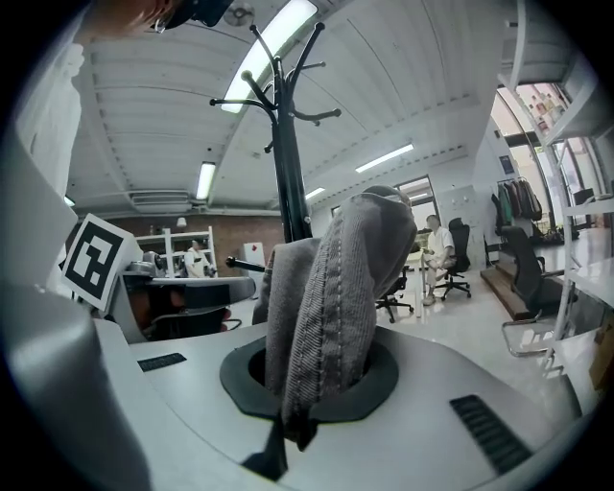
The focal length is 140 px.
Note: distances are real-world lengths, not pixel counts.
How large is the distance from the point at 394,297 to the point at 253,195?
161.74 inches

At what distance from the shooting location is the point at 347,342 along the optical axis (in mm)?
54

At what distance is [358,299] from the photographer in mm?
62

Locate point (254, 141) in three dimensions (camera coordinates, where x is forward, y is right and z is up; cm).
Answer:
(194.6, -90.7, 163.8)

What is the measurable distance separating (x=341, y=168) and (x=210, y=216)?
3675mm

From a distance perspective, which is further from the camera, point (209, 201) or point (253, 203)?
point (253, 203)

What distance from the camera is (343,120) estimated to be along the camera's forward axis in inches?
70.74

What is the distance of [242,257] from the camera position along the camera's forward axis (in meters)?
3.83

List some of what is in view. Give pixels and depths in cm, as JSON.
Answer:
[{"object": "grey cap", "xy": [336, 287], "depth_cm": 6.4}]

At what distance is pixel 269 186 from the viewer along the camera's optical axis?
139.33 inches

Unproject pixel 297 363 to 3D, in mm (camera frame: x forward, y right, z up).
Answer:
(55, -6, -55)

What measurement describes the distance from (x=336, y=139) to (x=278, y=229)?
3369 mm

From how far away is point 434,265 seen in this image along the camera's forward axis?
159.2 centimetres

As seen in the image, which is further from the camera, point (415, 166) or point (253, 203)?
point (253, 203)

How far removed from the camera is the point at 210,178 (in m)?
2.08

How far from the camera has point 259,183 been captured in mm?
3307

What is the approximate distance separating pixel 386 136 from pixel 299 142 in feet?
4.99

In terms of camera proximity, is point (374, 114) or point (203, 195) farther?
point (203, 195)
